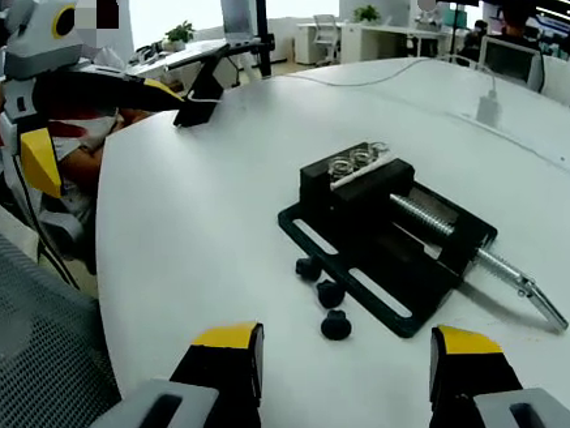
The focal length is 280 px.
camera-to-surface at (x=445, y=29) distance - 280 centimeters
depth to the surface at (x=151, y=8) - 309 centimeters
distance camera to the surface at (x=397, y=330) - 15 centimeters
